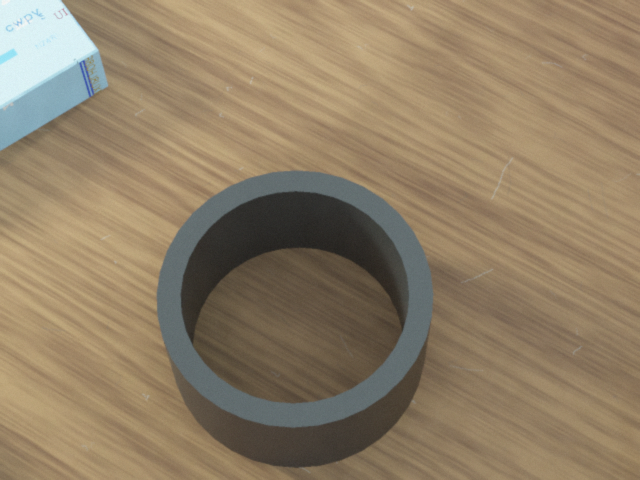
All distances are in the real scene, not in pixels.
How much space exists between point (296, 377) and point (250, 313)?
3.0 cm

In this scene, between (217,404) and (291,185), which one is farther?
(291,185)

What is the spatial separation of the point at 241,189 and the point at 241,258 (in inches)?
1.72

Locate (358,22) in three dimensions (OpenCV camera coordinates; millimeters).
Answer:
(15, -87, 598)

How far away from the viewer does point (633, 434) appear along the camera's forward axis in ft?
1.730

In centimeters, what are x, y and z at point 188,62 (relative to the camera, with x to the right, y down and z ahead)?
(-5.2, -7.0, 59.1)

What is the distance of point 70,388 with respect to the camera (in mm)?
536

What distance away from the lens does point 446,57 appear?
59.1 cm

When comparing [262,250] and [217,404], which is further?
[262,250]

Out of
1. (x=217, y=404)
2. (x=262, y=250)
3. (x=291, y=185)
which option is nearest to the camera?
(x=217, y=404)

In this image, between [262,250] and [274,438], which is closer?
[274,438]

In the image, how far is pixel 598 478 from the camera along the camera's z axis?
0.521 meters

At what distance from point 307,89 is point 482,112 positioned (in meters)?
0.069

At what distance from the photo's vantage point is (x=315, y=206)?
0.524 meters

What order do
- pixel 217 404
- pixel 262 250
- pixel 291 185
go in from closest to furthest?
pixel 217 404
pixel 291 185
pixel 262 250

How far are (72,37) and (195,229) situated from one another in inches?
4.10

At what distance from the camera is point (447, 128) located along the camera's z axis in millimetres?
578

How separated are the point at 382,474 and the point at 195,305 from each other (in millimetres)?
89

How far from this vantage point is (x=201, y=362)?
489 mm

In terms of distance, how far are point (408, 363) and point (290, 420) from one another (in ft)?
0.140

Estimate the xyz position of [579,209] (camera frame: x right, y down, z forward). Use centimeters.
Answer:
(9.7, -1.1, 56.3)

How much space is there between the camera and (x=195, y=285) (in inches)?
20.73

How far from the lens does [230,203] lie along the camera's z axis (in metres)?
0.512
